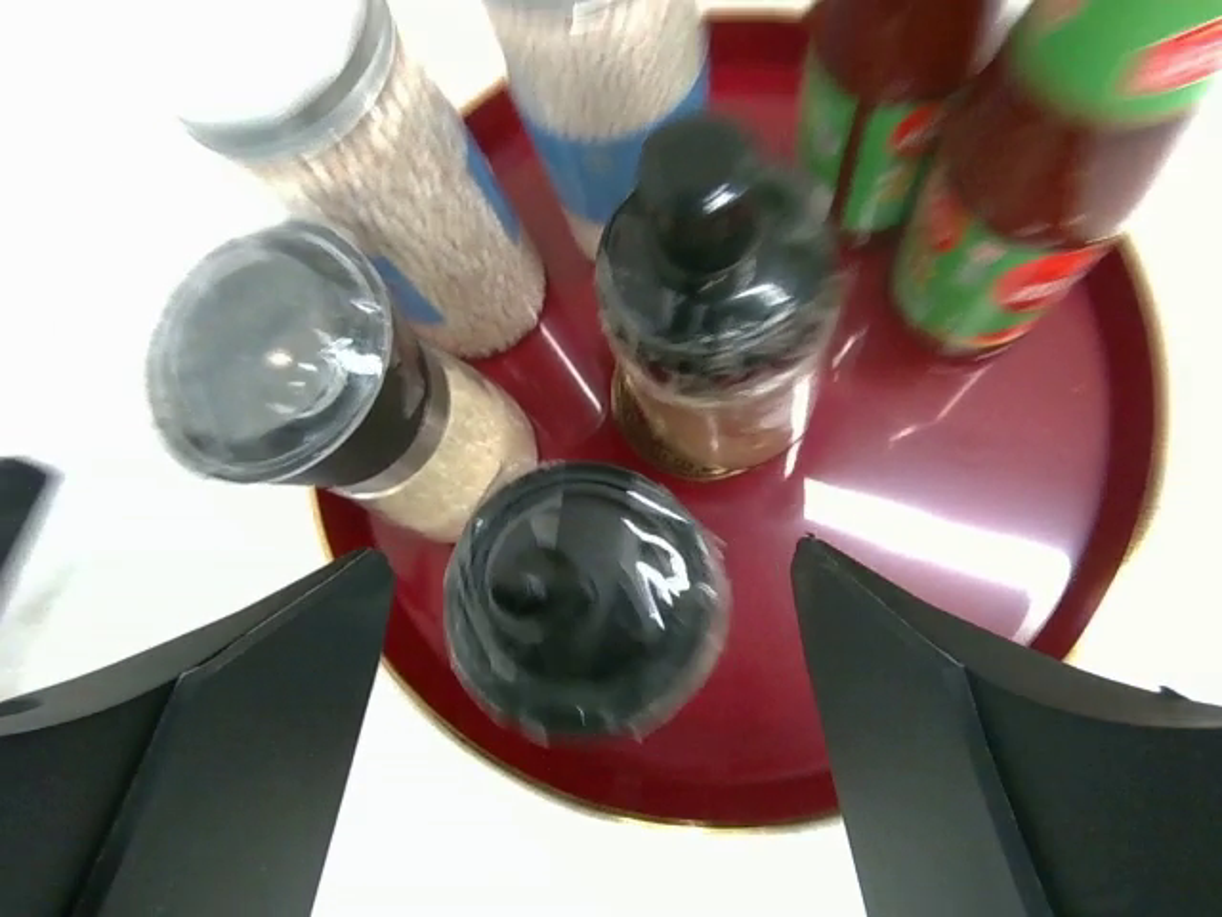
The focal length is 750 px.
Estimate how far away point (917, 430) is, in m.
0.270
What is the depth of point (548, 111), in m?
0.206
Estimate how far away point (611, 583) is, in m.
0.162
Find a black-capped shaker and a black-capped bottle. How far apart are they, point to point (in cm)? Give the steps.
Black-capped shaker: pixel (711, 287), depth: about 16.8 cm
Black-capped bottle: pixel (585, 597), depth: about 16.0 cm
Difference across the image: about 7.3 cm
Depth difference = 16.8 - 16.0 = 0.8 cm
Total distance = sqrt(difference across the image^2 + depth difference^2) = sqrt(7.3^2 + 0.8^2) = 7.3 cm
